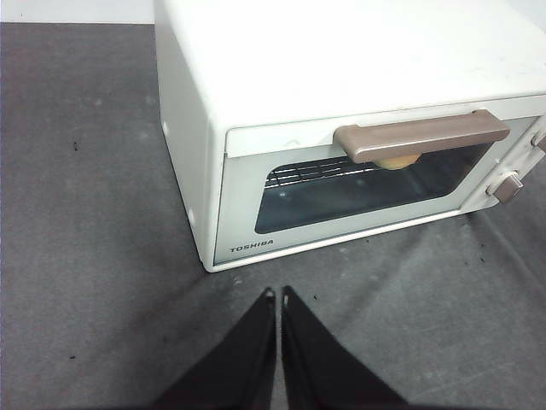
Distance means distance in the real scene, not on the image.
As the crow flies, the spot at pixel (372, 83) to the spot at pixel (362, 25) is 3.2 inches.
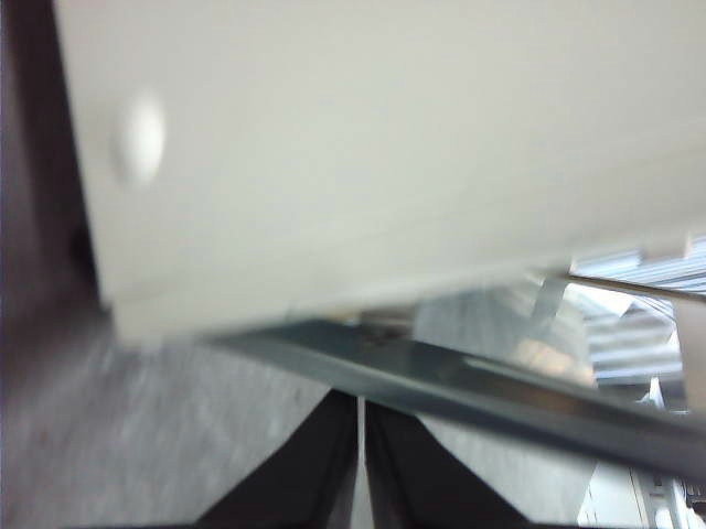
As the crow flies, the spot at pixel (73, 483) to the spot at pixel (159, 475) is 1.1 inches.
